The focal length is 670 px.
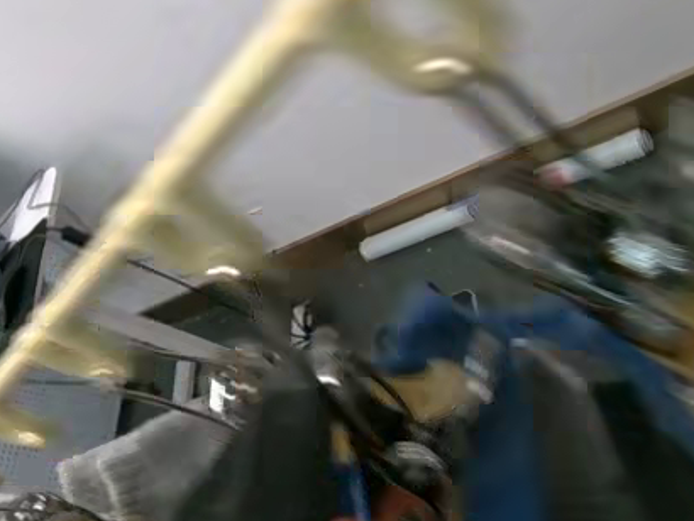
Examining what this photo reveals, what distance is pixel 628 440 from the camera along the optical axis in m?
0.07

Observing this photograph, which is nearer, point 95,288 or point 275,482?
point 275,482

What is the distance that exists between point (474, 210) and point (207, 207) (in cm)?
4.9

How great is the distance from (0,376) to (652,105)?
3.554 feet

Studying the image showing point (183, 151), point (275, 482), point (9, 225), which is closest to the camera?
point (275, 482)

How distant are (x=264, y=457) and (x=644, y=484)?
4.2 cm

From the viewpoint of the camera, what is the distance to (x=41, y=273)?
1.02m

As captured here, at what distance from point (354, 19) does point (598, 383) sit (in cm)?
6.2

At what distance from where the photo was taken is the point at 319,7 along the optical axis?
9.6cm

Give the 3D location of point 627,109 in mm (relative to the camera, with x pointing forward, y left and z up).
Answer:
(1053, -452, 244)

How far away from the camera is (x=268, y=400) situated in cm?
8.7

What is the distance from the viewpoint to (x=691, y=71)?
0.98 m

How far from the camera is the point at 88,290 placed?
135 mm

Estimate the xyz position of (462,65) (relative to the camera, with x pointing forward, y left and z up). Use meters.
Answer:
(0.109, -0.019, 0.032)

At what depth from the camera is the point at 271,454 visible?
7.8 cm

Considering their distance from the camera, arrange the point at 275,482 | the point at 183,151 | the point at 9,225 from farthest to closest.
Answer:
the point at 9,225 → the point at 183,151 → the point at 275,482

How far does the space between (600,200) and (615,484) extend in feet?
0.21

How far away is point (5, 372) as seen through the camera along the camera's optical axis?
163 millimetres

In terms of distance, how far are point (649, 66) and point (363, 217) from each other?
1.978 ft

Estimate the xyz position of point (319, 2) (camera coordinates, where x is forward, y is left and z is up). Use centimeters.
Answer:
(9.6, 0.4, 3.7)

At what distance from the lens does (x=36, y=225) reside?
41.92 inches

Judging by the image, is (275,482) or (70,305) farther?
(70,305)
